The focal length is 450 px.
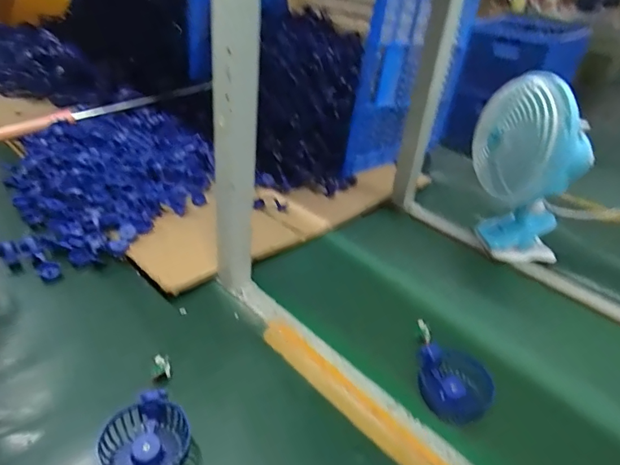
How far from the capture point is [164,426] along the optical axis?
485mm

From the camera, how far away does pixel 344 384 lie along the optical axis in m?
0.554

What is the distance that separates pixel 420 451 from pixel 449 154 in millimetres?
814

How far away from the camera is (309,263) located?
769 mm

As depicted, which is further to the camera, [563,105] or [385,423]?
[563,105]

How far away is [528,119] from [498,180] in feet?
0.326

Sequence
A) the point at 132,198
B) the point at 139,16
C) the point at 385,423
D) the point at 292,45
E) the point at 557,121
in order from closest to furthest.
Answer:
the point at 385,423 → the point at 557,121 → the point at 132,198 → the point at 292,45 → the point at 139,16

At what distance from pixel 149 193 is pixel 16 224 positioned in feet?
0.951

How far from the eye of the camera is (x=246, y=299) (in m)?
0.674

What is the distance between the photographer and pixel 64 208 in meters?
0.774

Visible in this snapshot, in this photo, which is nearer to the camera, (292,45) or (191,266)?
(191,266)

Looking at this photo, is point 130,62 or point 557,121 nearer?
point 557,121

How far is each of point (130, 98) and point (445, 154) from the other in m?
0.786

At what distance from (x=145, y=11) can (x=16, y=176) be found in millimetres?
741

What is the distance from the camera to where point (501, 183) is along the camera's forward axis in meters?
0.712

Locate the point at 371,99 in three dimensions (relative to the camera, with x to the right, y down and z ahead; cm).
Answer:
(13.1, -28.3, 95.4)

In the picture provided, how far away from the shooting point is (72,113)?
1.017 m

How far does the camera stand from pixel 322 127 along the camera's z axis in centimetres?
105.6

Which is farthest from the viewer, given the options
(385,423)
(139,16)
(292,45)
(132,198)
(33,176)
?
(139,16)

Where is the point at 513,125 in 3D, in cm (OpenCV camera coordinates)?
(31.4, -16.5, 69.3)

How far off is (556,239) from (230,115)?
2.126 feet

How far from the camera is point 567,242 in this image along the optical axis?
2.740ft

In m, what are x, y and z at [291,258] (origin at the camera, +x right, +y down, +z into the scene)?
(-0.032, 0.045, 0.770)
